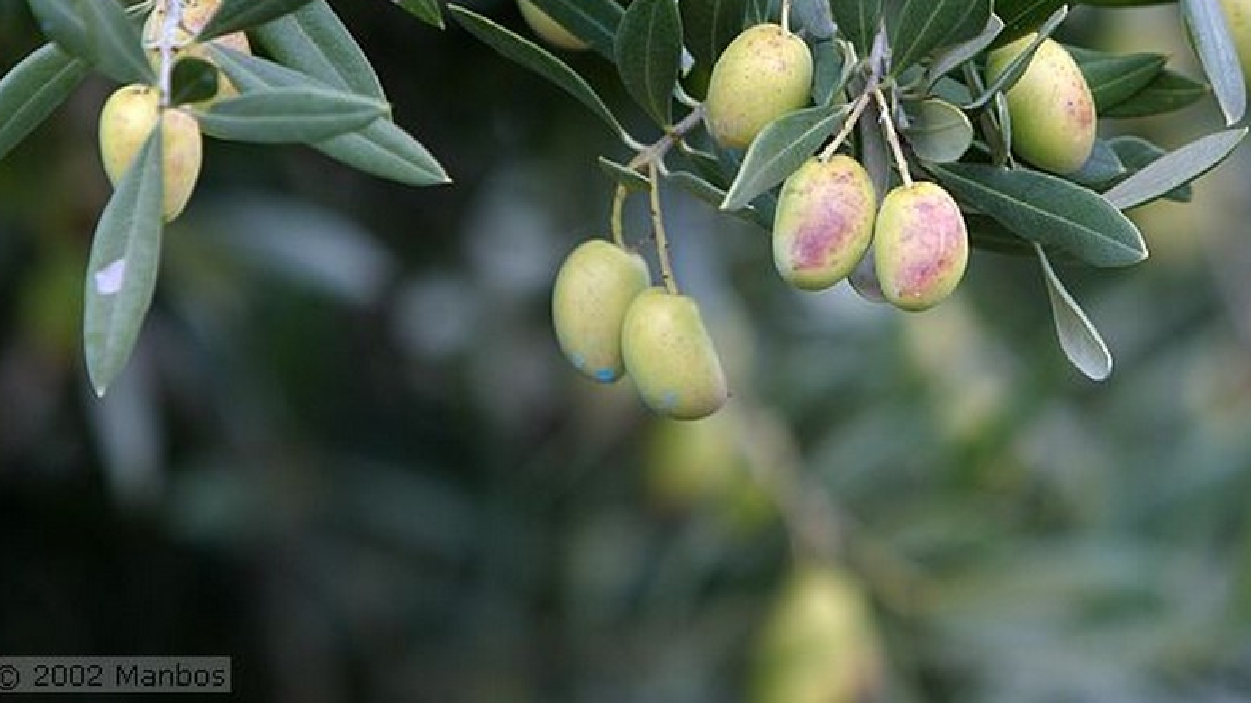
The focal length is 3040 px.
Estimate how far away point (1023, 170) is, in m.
0.469
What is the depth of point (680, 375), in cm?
47.8
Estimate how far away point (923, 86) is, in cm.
46.5
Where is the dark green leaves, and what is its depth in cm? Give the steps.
Location: (121, 267)
Opposite edges: (99, 392), (157, 126)
Size in pixels = √((157 − 99)² + (392 − 126)²) = 272 px
Real size ≈ 3.8 cm
Distance = focal length × real size ÷ size in pixels = 3040 × 3.8 ÷ 272 = 42.5 cm
